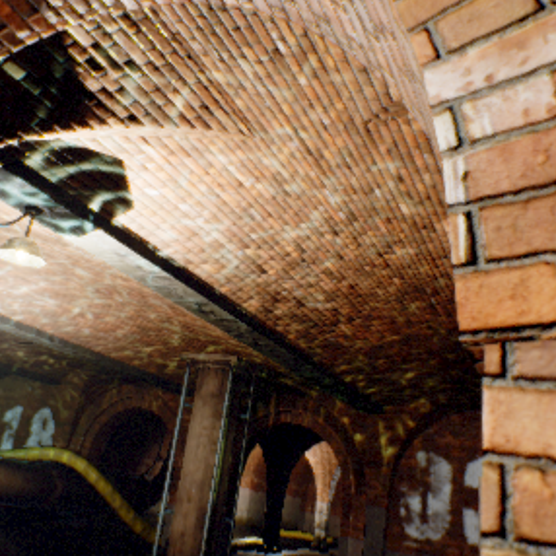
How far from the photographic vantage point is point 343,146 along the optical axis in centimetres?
476

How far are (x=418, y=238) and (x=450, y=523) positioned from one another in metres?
10.5

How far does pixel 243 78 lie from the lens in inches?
161

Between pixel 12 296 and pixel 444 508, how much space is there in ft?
34.8

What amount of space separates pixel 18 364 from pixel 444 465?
11.5 m

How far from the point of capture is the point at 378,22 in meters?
1.43

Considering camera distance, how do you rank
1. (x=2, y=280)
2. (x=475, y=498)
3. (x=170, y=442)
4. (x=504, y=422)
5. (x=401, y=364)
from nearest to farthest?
(x=504, y=422) < (x=2, y=280) < (x=401, y=364) < (x=475, y=498) < (x=170, y=442)

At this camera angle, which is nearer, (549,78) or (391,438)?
(549,78)

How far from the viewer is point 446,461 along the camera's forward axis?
14998 mm

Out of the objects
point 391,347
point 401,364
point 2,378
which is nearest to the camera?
point 391,347

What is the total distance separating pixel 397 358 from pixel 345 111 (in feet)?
24.0

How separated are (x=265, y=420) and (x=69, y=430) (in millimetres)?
6563

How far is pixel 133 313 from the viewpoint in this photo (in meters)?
10.9

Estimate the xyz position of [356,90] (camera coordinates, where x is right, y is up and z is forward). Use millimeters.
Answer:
(498, 1217, 4012)

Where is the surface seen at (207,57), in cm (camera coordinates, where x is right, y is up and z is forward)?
(-46, 142, 393)

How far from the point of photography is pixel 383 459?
49.8 ft

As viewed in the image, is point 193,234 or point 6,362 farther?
point 6,362

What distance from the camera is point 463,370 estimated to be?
37.6ft

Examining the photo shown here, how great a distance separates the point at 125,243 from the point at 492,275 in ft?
18.4

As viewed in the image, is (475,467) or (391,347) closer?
(391,347)

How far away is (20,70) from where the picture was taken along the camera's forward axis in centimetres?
370

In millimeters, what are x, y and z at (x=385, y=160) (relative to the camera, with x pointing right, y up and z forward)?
(826, 923, 4862)

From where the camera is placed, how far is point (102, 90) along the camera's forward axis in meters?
4.03
